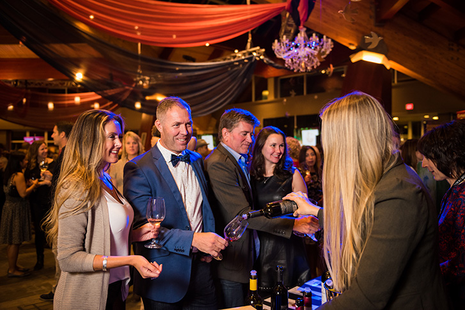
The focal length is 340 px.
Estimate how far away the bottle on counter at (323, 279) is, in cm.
155.0
